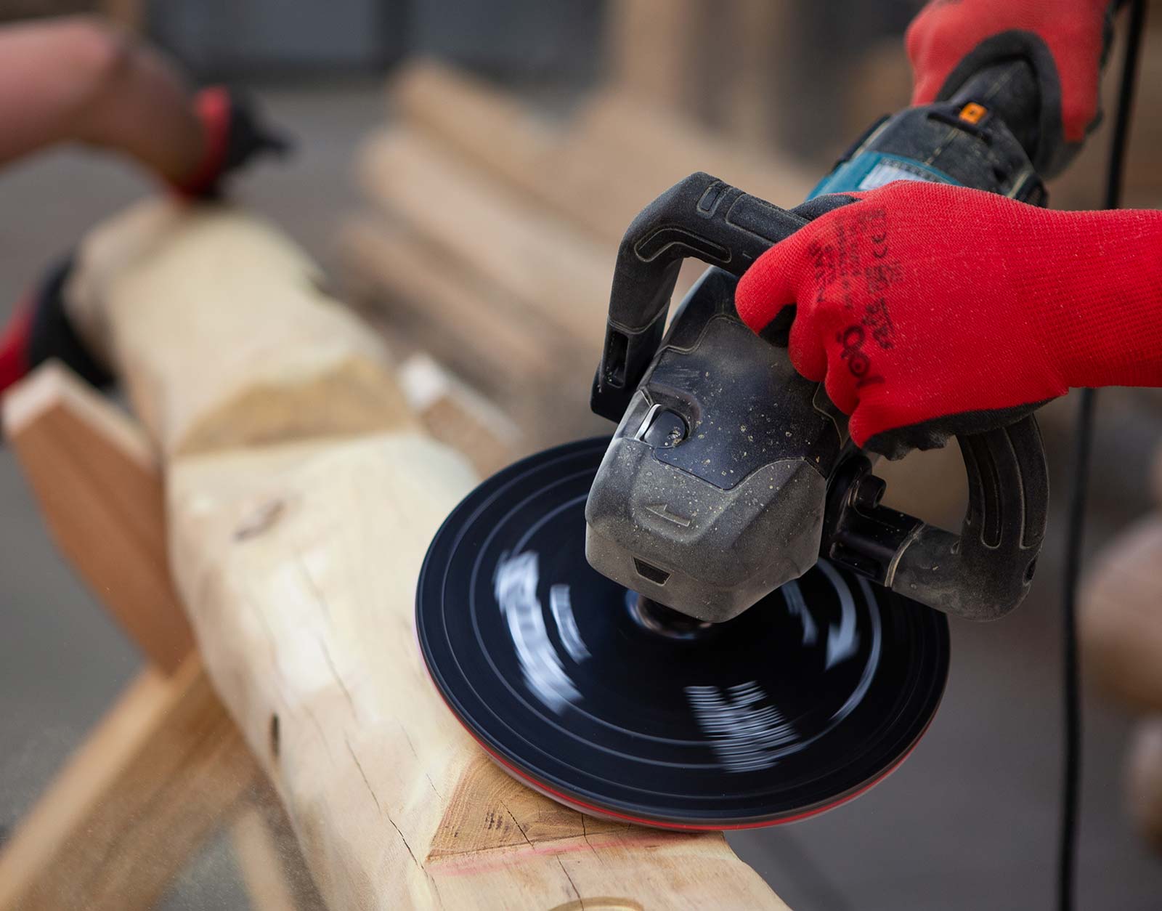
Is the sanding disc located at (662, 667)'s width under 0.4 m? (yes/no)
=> Yes.
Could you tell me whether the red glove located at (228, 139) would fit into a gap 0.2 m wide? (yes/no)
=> Yes.
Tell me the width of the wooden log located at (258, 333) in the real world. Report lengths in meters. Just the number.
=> 0.148
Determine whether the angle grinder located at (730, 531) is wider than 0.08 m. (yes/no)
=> Yes.
